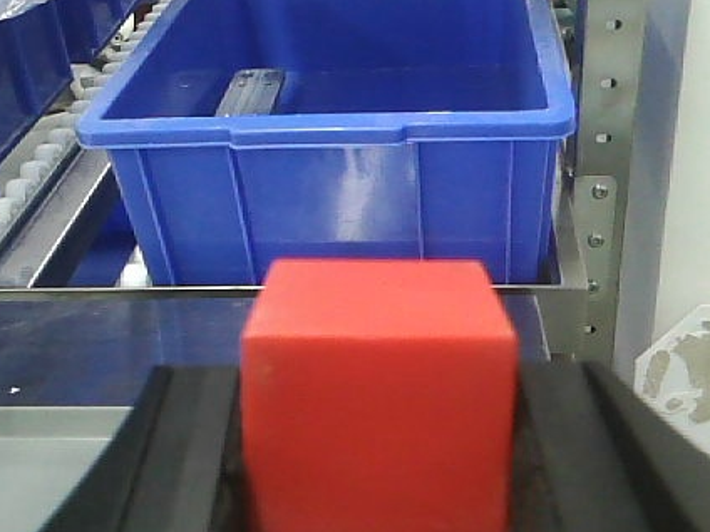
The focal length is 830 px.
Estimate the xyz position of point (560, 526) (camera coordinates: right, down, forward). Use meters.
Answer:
(0.020, 0.025, 0.083)

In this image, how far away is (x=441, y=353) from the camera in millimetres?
96

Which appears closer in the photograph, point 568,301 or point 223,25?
point 568,301

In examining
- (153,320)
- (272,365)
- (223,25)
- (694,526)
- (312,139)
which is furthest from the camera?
(223,25)

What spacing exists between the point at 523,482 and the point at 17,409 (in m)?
0.468

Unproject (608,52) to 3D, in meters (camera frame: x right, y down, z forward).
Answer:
(0.211, -0.177, 0.673)

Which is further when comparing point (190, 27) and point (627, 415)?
point (190, 27)

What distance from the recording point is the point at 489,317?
10.2 cm

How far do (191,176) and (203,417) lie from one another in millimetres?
519

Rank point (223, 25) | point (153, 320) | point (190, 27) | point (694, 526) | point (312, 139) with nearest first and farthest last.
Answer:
1. point (694, 526)
2. point (312, 139)
3. point (153, 320)
4. point (190, 27)
5. point (223, 25)

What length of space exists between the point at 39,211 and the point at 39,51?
0.954 ft

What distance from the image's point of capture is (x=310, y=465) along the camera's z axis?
0.337 feet

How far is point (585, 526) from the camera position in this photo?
3.25 inches

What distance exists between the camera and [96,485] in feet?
0.295

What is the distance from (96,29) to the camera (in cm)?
107.7

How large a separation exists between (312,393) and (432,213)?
0.519 meters

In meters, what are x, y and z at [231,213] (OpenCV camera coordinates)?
(-0.092, -0.040, 0.624)

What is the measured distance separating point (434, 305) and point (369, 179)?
0.495 metres

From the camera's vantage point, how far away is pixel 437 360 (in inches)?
3.80

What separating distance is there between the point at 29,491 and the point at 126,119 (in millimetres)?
285

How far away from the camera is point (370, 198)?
23.79 inches

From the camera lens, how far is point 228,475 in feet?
0.312

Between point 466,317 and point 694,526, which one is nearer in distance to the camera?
point 694,526
